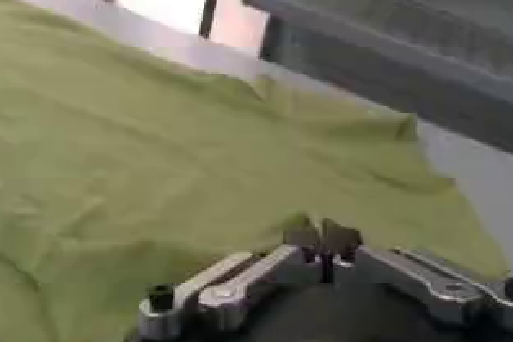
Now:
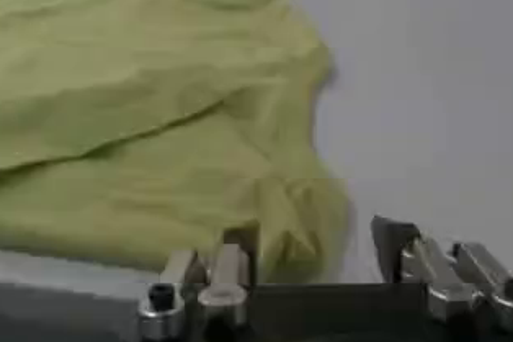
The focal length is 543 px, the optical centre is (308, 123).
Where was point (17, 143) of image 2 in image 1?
out of view
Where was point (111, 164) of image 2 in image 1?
out of view
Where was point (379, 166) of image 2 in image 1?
out of view
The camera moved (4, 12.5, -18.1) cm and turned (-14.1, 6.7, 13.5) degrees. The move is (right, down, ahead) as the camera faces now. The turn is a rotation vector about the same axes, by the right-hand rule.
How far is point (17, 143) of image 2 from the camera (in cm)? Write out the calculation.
Match in image 1: out of view, so can't triangulate
Estimated depth ≈ 28.5 cm
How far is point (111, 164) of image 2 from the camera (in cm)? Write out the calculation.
Match in image 1: out of view, so can't triangulate
Estimated depth ≈ 28.4 cm
